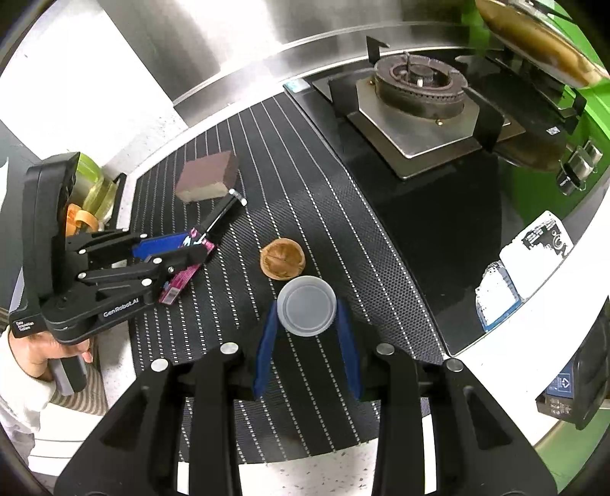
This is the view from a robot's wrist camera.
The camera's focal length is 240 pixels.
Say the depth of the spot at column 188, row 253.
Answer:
About 17.3 cm
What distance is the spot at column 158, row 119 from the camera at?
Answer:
About 30.2 cm
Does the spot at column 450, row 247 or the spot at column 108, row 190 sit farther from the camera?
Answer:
The spot at column 108, row 190
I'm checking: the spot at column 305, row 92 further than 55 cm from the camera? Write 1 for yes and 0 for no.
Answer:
0
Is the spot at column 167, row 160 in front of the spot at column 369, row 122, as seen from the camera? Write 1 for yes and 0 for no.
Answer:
0
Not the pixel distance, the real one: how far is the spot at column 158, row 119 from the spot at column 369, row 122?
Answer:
About 34.4 cm
